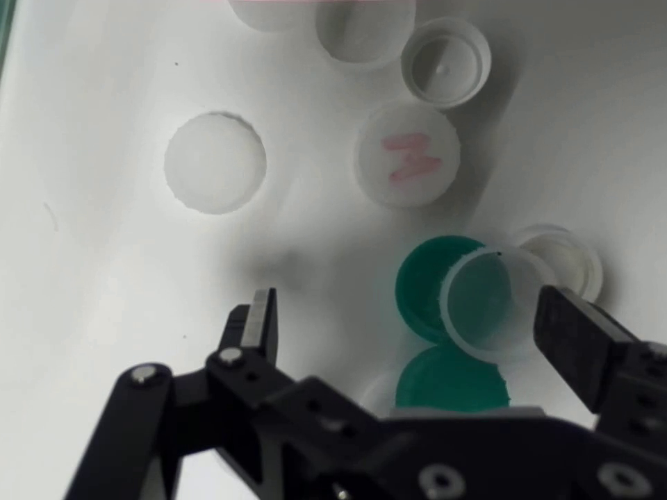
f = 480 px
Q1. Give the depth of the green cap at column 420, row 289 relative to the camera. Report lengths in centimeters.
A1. roughly 18.5 centimeters

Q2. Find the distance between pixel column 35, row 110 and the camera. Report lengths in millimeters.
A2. roughly 202 millimeters

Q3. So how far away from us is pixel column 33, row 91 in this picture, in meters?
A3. roughly 0.202 meters

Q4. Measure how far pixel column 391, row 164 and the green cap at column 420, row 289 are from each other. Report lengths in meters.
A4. roughly 0.049 meters

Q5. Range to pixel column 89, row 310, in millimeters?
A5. roughly 202 millimeters

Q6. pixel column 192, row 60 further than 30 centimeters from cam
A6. no

